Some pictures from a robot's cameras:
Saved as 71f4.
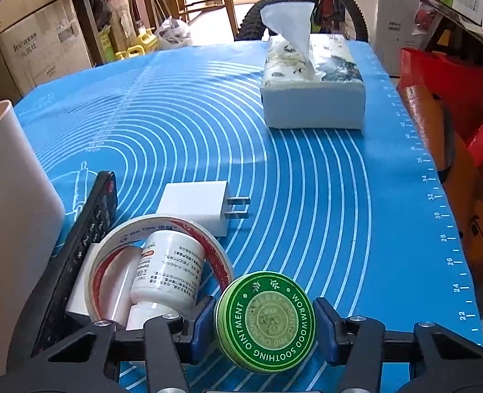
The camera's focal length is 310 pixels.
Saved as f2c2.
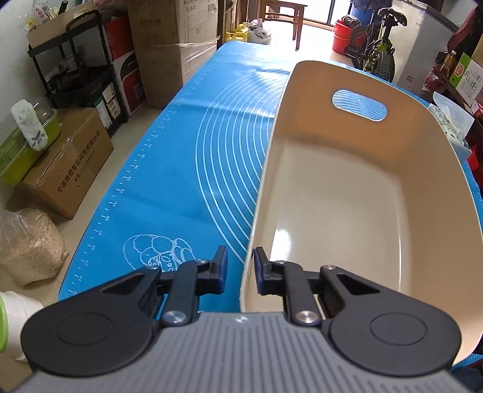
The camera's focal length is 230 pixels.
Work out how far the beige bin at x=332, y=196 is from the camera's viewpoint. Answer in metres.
0.270
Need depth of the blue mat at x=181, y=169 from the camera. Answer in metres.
0.284
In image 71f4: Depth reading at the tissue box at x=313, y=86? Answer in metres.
0.257
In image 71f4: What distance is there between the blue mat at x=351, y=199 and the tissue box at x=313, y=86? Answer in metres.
0.106
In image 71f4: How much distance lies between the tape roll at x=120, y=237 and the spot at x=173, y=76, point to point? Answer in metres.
0.328
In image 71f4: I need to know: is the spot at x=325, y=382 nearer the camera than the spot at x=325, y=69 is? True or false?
True
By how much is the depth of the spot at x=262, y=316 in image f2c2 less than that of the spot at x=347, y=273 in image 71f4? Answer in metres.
0.127
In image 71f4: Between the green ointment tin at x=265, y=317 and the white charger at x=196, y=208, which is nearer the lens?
green ointment tin
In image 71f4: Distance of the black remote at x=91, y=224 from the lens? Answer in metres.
0.199
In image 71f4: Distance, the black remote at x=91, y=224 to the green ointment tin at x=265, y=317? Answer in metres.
0.142
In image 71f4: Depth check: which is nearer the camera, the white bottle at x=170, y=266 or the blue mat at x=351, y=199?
white bottle
